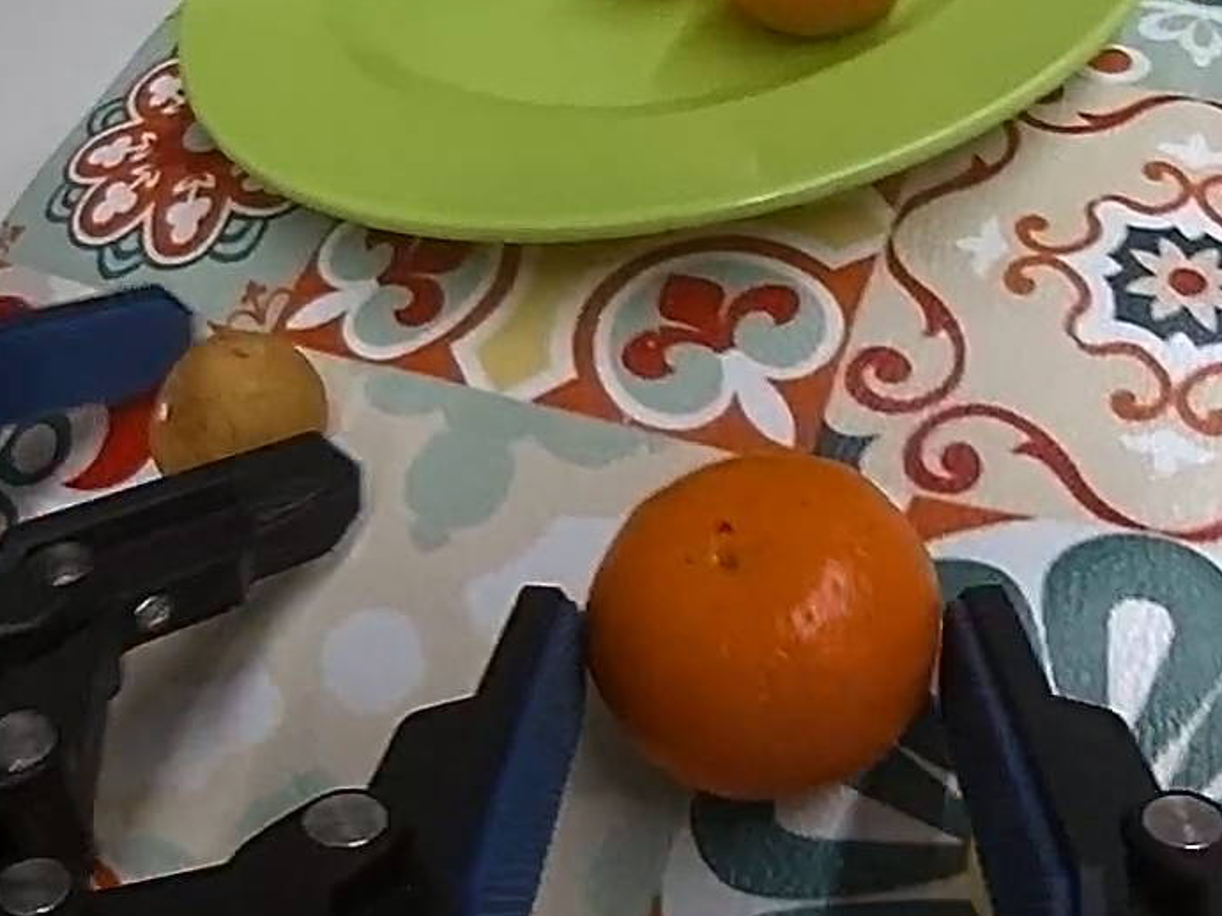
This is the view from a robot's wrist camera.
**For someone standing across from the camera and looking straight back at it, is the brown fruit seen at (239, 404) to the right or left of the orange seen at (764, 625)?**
right

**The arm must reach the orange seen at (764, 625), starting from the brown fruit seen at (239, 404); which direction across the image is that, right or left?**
right

